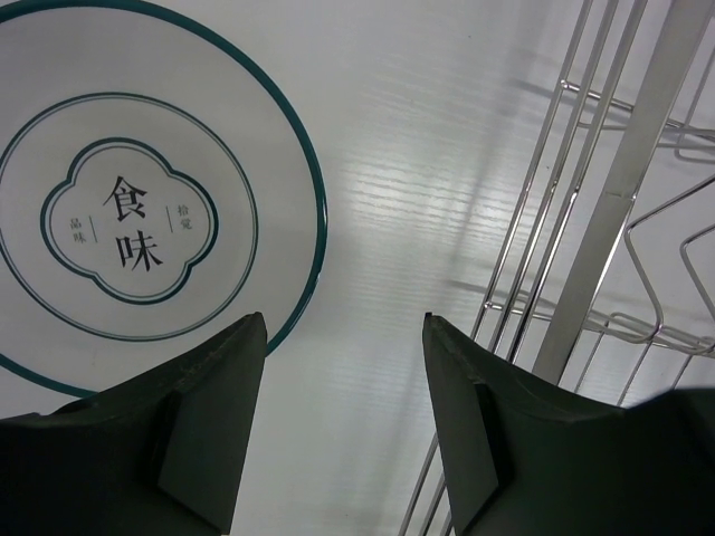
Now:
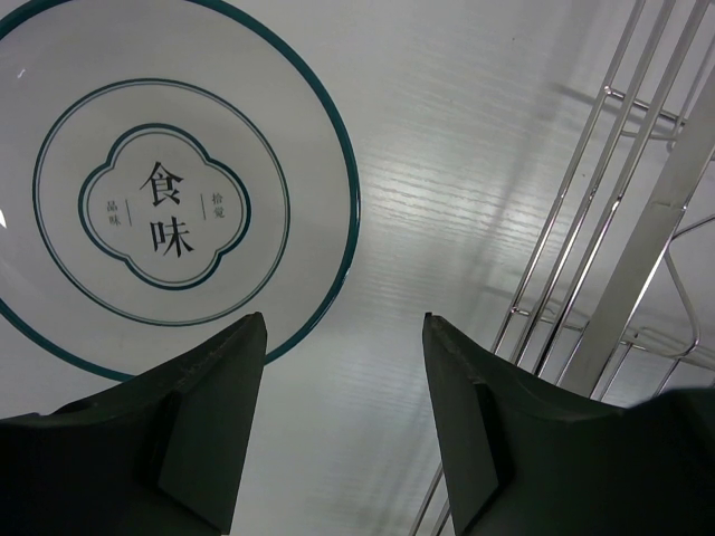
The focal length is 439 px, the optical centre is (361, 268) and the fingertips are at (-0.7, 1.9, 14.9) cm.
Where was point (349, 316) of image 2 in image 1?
[324, 320]
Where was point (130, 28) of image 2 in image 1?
[83, 42]
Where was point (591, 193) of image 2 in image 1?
[553, 185]
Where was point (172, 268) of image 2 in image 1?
[142, 282]
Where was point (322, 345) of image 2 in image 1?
[299, 350]
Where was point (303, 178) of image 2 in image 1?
[269, 184]
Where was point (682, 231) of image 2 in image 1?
[640, 219]
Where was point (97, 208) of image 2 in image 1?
[61, 226]
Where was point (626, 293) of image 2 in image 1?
[588, 280]
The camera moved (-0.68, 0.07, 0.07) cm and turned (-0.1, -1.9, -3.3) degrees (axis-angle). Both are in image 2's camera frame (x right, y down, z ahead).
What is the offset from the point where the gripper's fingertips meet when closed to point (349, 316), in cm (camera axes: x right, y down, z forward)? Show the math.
Match in image 1: (324, 320)
Lens distortion: small
Corrected for the turn = (324, 320) rotated by (0.1, 1.9, 3.3) degrees = (336, 317)
Parallax in x = 336 - 349 = -13 px
Pixels from centre = 336 - 361 = -25 px
Depth = (focal length · move right - pixels from centre · move ahead) / parallax = (439 · (-0.68) - (-25) · 0.07) / (-13) = (-298.52 - (-1.75)) / (-13) = -296.77 / (-13) = 22.8 cm
Right of the camera = (x - centre x) · depth / focal length = (349 - 361) · 22.8 / 439 = -0.6 cm
Down from the camera = (y - centre y) · depth / focal length = (316 - 268) · 22.8 / 439 = 2.5 cm
Offset = (right, down, depth) - fingertips = (-0.6, 2.5, 22.8) - (-0.7, 1.9, 14.9) = (0.1, 0.6, 7.9) cm
Is that point where the fingertips would close? no
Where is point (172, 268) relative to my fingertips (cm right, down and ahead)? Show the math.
Match in image 1: (142, 282)
Lens distortion: small
Corrected for the turn = (142, 282) rotated by (0.1, 1.9, 3.3) degrees = (159, 269)
Parallax in x = 159 - 172 = -13 px
Pixels from centre = 159 - 361 = -202 px
Depth = (focal length · move right - pixels from centre · move ahead) / parallax = (439 · (-0.68) - (-202) · 0.07) / (-13) = (-298.52 - (-14.14)) / (-13) = -284.38 / (-13) = 21.9 cm
Right of the camera = (x - centre x) · depth / focal length = (172 - 361) · 21.9 / 439 = -9.4 cm
Down from the camera = (y - centre y) · depth / focal length = (268 - 268) · 21.9 / 439 = 0.0 cm
Offset = (right, down, depth) - fingertips = (-9.4, 0.0, 21.9) - (-0.7, 1.9, 14.9) = (-8.7, -1.9, 7.0) cm
Is that point where the fingertips would close? no
